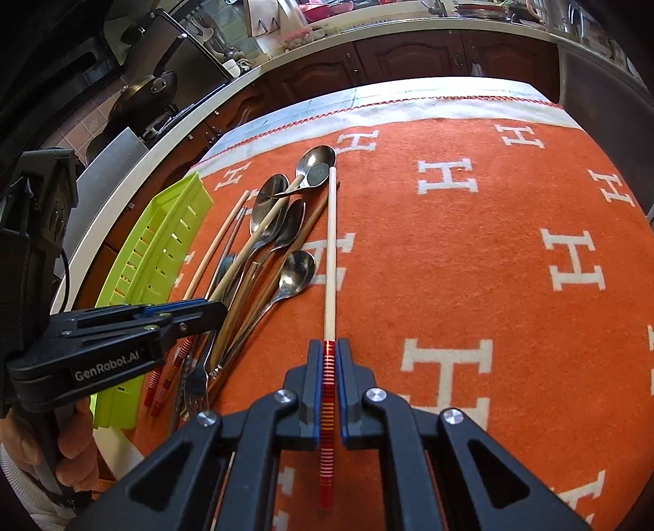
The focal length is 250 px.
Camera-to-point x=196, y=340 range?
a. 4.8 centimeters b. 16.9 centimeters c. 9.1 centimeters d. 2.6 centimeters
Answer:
b. 16.9 centimeters
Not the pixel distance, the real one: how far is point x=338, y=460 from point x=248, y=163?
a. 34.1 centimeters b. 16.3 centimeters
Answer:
a. 34.1 centimeters
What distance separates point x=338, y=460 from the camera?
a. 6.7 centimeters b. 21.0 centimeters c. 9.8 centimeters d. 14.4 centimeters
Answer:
c. 9.8 centimeters
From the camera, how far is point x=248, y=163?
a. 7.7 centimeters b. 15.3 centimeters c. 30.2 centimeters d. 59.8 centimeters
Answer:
c. 30.2 centimeters
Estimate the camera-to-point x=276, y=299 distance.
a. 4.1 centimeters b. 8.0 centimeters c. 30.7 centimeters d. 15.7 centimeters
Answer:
d. 15.7 centimeters
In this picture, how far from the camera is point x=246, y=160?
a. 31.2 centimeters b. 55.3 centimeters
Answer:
a. 31.2 centimeters
